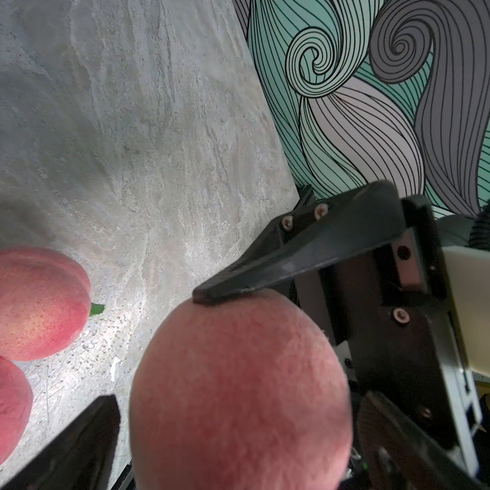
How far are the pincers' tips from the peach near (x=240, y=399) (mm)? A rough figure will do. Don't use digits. twenty-eight millimetres
